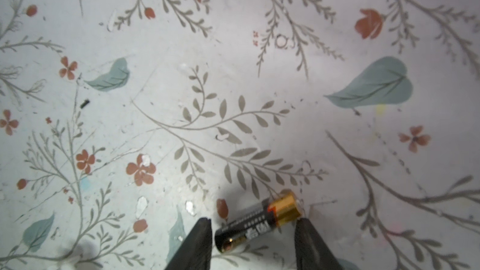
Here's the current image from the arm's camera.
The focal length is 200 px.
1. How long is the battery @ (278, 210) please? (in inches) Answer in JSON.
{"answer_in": 1.7}
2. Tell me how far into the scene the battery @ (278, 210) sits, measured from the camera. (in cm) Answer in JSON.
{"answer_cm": 9.3}
